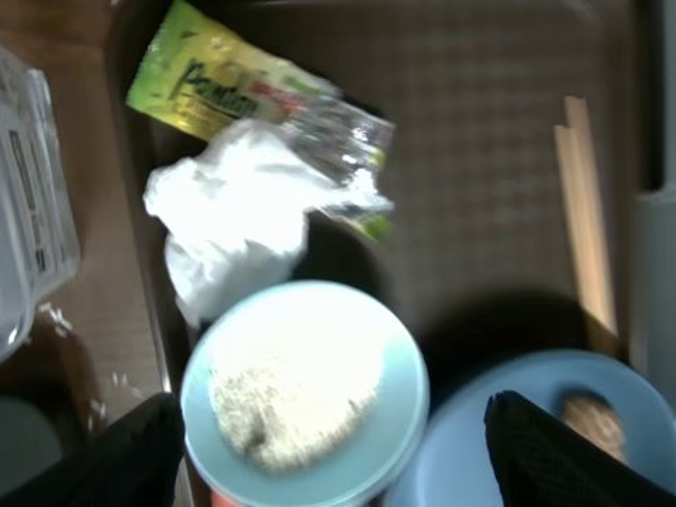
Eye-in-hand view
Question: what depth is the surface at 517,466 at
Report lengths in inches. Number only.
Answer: 3.2

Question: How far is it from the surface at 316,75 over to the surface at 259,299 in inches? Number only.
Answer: 5.0

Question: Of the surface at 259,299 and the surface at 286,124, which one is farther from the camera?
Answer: surface at 286,124

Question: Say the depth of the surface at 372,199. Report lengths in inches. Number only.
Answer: 10.2

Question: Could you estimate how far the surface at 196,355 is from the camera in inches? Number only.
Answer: 8.1

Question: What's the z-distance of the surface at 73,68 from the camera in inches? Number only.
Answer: 8.8

